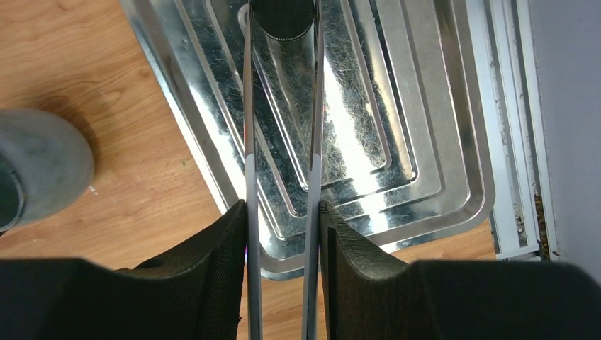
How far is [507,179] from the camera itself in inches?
12.47

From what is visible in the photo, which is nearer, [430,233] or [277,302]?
[430,233]

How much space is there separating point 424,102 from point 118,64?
0.28 m

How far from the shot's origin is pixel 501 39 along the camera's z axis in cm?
27.2

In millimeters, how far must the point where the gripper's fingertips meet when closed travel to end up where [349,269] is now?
82

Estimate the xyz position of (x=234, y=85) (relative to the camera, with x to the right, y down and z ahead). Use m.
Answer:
(-0.056, -0.074, 0.273)

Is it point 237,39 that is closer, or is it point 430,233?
point 237,39

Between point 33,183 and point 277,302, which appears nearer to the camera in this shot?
point 33,183

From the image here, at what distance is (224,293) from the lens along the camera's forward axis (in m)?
0.09

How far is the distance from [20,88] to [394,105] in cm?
34.7

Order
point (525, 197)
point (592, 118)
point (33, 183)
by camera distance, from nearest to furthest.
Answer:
1. point (33, 183)
2. point (592, 118)
3. point (525, 197)

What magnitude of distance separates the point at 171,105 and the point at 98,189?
0.13 m

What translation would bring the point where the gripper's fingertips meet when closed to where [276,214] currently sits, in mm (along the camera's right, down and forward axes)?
(-16, 29, 166)

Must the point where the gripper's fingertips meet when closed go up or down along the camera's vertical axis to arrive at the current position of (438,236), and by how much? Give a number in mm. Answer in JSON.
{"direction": "down", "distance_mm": 50}

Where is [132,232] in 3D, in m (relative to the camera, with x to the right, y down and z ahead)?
(-0.181, 0.071, 0.332)

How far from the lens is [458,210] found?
0.31m

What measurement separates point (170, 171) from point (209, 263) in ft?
0.83

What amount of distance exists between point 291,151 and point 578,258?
355 millimetres

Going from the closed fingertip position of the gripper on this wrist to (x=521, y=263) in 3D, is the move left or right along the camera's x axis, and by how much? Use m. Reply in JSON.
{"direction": "right", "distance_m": 0.032}

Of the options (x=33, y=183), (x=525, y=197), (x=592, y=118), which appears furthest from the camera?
(x=525, y=197)

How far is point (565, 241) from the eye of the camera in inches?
14.07

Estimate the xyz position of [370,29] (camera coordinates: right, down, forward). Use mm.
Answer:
(61, -117, 255)

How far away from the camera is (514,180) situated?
321mm

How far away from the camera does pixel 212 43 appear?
0.861 ft

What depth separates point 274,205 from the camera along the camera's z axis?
1.022 ft

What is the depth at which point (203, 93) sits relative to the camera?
0.907ft

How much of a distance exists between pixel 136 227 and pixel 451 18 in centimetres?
36.4
